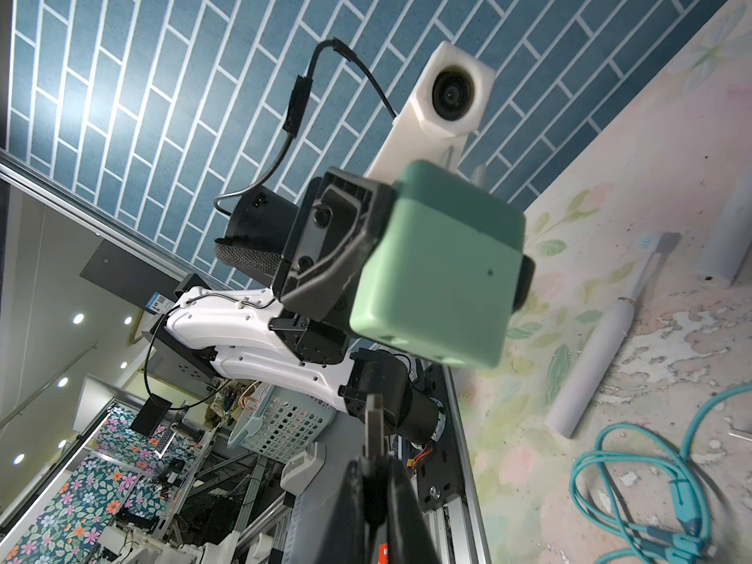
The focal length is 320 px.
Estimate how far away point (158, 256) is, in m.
0.68
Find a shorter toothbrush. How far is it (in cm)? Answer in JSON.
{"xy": [572, 400], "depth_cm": 30.6}
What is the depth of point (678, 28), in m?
0.46
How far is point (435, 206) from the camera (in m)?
0.08
